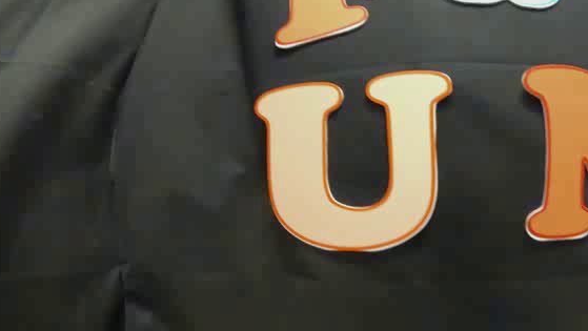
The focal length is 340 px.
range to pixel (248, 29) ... 665 mm.
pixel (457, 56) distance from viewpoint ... 490 mm.
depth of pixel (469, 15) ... 483 mm.
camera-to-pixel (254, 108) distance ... 628 mm.
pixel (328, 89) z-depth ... 566 mm.
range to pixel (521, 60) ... 439 mm.
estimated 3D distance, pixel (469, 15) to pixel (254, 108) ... 431 mm.
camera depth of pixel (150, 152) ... 601 mm.
